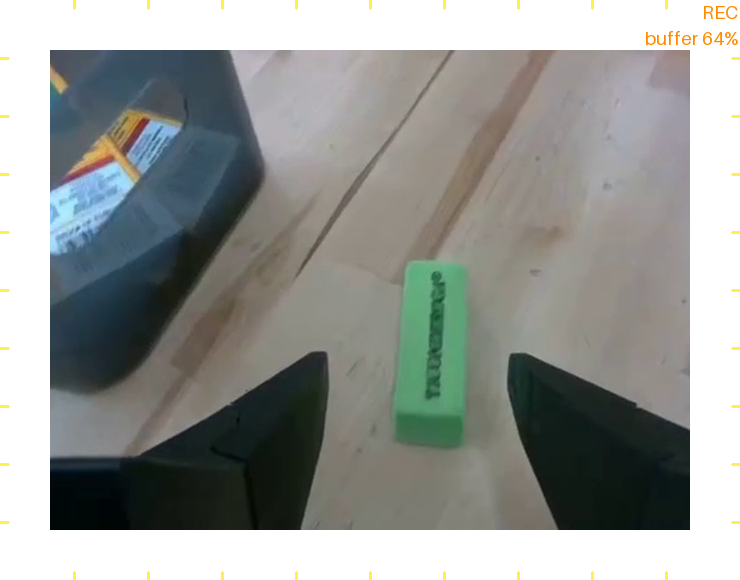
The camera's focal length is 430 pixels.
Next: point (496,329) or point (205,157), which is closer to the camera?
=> point (496,329)
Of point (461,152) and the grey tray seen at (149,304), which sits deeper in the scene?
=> point (461,152)
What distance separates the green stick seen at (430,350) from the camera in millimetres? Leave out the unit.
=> 132
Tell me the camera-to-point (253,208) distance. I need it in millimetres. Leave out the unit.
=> 183
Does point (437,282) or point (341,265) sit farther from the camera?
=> point (341,265)
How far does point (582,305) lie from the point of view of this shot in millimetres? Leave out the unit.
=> 145
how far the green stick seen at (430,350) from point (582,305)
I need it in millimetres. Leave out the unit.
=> 57
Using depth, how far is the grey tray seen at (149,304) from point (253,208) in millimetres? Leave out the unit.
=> 57
